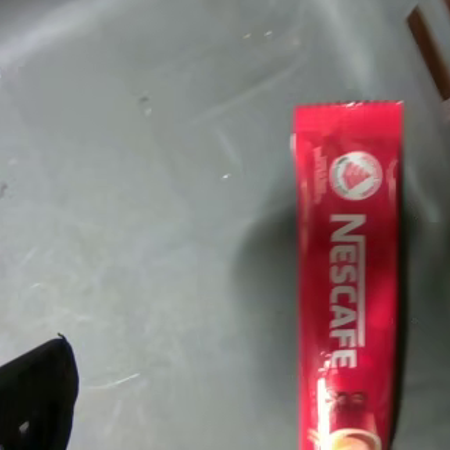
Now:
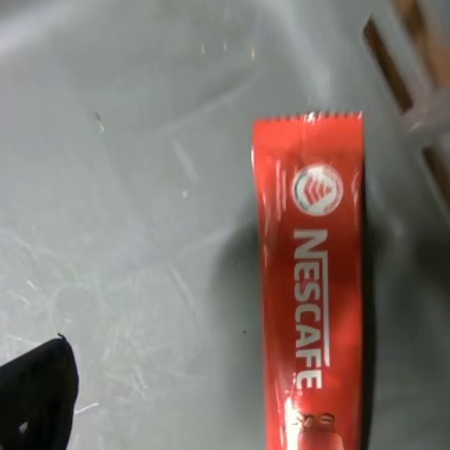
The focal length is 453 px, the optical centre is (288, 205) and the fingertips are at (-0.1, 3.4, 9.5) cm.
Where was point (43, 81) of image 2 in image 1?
[93, 65]
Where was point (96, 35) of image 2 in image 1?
[144, 21]
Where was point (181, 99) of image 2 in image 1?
[223, 84]
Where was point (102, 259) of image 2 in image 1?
[145, 237]
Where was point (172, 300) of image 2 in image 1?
[211, 278]
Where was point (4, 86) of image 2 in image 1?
[57, 70]
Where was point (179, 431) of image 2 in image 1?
[214, 403]
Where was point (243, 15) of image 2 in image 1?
[287, 4]
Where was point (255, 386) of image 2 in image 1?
[288, 365]
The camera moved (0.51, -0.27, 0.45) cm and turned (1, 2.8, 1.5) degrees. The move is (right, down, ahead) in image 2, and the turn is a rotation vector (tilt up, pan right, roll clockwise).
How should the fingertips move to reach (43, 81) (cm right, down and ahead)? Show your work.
Same point in image 1: (93, 65)
Lens distortion: small
Without the rotation = (93, 65) rotated by (-1, -2.8, -1.5) degrees = (64, 76)
Disparity in x = 64 - 43 = 21 px
Pixels from centre = 64 - 288 = -224 px
Depth = (focal length × move right - pixels from centre × move ahead) / disparity = (453 × 0.51 - (-224) × 0.45) / 21 = (231.03 - (-100.8)) / 21 = 331.83 / 21 = 15.8 cm
Right of the camera = (x - centre x) × depth / focal length = (43 - 288) × 15.8 / 453 = -8.5 cm
Down from the camera = (y - centre y) × depth / focal length = (81 - 205) × 15.8 / 453 = -4.3 cm
From the fingertips = (right, down, depth) - fingertips = (-8.5, -4.3, 15.8) - (-0.1, 3.4, 9.5) = (-8.4, -7.7, 6.3) cm
Would closing now pinch that exact spot? no
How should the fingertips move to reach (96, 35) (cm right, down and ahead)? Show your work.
Same point in image 1: (144, 21)
Lens distortion: small
Without the rotation = (144, 21) rotated by (-1, -2.8, -1.5) degrees = (116, 31)
Disparity in x = 116 - 96 = 20 px
Pixels from centre = 116 - 288 = -172 px
Depth = (focal length × move right - pixels from centre × move ahead) / disparity = (453 × 0.51 - (-172) × 0.45) / 20 = (231.03 - (-77.4)) / 20 = 308.43 / 20 = 15.4 cm
Right of the camera = (x - centre x) × depth / focal length = (96 - 288) × 15.4 / 453 = -6.5 cm
Down from the camera = (y - centre y) × depth / focal length = (35 - 205) × 15.4 / 453 = -5.8 cm
From the fingertips = (right, down, depth) - fingertips = (-6.5, -5.8, 15.4) - (-0.1, 3.4, 9.5) = (-6.4, -9.2, 5.9) cm
Would closing now pinch that exact spot? no
